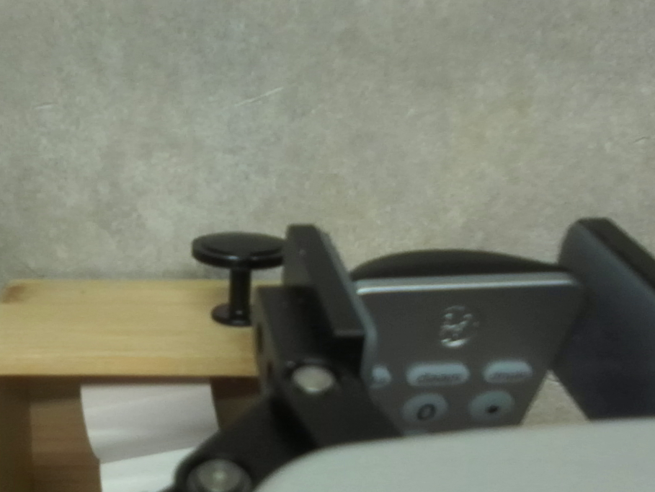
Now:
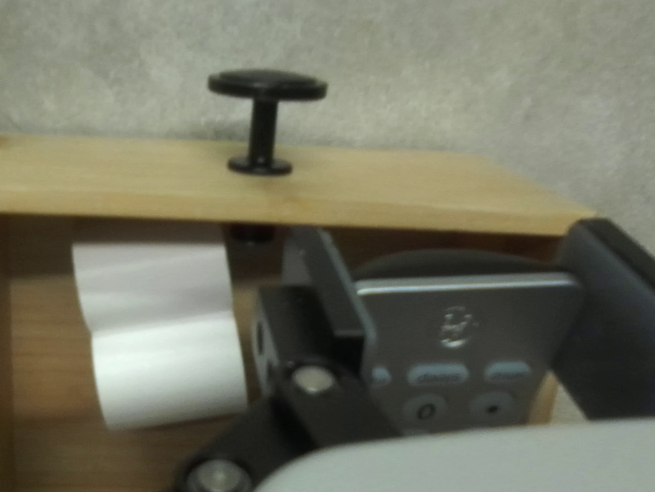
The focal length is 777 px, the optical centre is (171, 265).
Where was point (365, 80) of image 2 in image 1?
[334, 223]
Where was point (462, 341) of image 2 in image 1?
moved
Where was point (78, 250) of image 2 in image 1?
[85, 391]
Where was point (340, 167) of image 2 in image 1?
hidden
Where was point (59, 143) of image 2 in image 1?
[69, 293]
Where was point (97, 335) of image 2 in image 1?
[104, 461]
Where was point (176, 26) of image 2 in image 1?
[168, 185]
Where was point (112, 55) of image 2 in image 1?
[114, 210]
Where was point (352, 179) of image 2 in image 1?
hidden
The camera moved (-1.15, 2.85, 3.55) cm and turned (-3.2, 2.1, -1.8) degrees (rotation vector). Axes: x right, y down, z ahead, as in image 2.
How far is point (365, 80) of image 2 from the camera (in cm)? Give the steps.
Same point in image 1: (334, 223)
Lens distortion: small
With the camera's turn undone = (334, 223) rotated by (3.2, -2.1, 1.8) degrees = (307, 184)
Parallax in y = 184 - 80 = 104 px
Pixels from centre = 184 - 265 = -81 px
Depth = (focal length · move down - pixels from centre · move ahead) / parallax = (777 · 2.85 - (-81) · 3.55) / 104 = (2214.45 - (-287.55)) / 104 = 2502 / 104 = 24.1 cm
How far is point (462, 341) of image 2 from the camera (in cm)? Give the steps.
Same point in image 1: it moved, so can't triangulate
Estimated depth ≈ 15.8 cm
